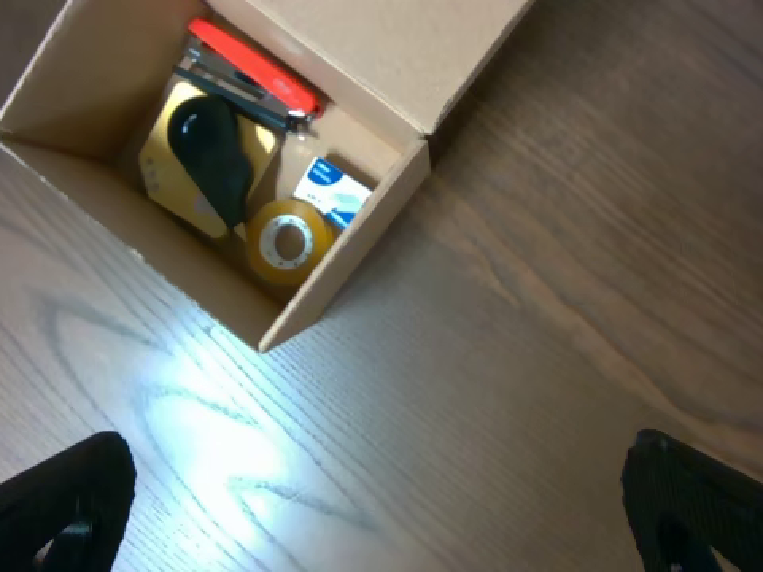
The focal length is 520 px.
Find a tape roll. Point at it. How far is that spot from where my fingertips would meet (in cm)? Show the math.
Where the fingertips would meet: at (369, 473), depth ~ 9.5 cm
Tape roll: at (288, 216), depth ~ 33.4 cm
Forward = object depth - fingertip depth = 33.4 - 9.5 = 23.9 cm
Right of the fingertips ~ -5.3 cm
Down from the fingertips ~ -7.8 cm
Distance = sqrt(forward**2 + right**2 + down**2) = sqrt(23.9**2 + (-5.3)**2 + (-7.8)**2) = 25.7 cm
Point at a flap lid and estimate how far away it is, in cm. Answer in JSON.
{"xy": [412, 46], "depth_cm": 23.5}
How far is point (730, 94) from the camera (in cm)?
31.0
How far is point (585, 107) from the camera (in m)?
0.323
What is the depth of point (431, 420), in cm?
34.8
